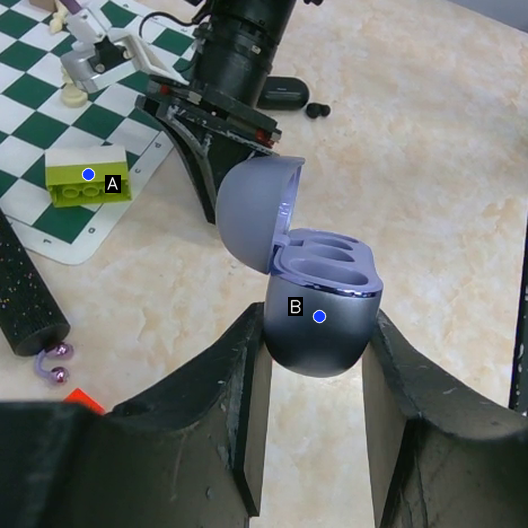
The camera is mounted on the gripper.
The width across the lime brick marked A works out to 64 mm.
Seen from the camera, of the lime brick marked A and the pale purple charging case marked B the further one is the lime brick.
